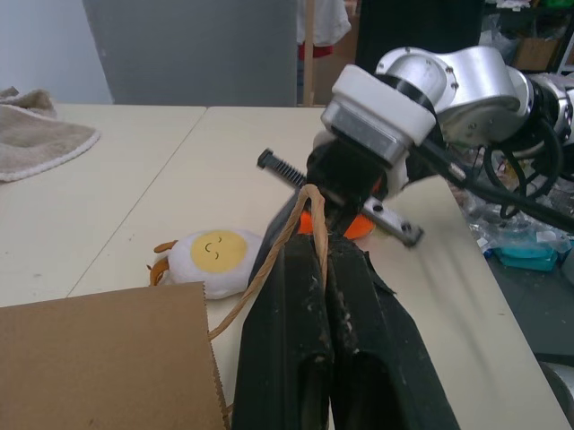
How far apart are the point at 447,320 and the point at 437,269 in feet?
0.195

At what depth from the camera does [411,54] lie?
0.759 ft

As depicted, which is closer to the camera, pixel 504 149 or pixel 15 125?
pixel 504 149

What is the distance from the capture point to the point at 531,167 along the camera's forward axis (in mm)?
293

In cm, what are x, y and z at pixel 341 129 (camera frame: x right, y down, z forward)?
(2.5, -4.2, 17.1)

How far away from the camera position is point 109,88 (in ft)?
3.334

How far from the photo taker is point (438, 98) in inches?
8.98

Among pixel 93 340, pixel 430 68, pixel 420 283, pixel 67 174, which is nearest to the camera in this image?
pixel 93 340

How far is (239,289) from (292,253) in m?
0.232

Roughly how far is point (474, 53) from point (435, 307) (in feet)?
0.658

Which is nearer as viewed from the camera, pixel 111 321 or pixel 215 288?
pixel 111 321

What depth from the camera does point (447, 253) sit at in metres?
0.359

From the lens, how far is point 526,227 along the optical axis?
119.6cm

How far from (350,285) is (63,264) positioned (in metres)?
0.378

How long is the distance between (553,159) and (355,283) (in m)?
0.280

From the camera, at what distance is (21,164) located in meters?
0.516

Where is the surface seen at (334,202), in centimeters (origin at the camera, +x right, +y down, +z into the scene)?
(2.8, -0.8, 22.1)

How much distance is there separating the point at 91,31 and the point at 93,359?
42.05 inches

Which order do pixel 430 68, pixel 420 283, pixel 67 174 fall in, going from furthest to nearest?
pixel 67 174 > pixel 420 283 > pixel 430 68

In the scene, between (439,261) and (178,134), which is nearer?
(439,261)

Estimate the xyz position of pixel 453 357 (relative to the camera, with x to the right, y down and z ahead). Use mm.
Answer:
(125, 107, 270)

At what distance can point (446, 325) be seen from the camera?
0.959 ft

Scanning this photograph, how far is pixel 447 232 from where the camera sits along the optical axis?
0.386 m
